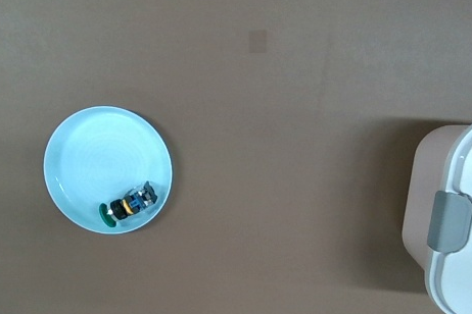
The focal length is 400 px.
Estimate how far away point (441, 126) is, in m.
0.539
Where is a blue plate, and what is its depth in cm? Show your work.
Pixel: (104, 151)
Opposite edges: (61, 124), (154, 217)
Span in pixels = √((154 − 61)² + (217 − 124)²) = 132 px
Physical span ≈ 18.5 cm
Distance from the camera = focal length × physical span / span in pixels = 400 × 18.5 / 132 = 56.1 cm
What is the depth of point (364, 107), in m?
0.540
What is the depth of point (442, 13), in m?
0.511
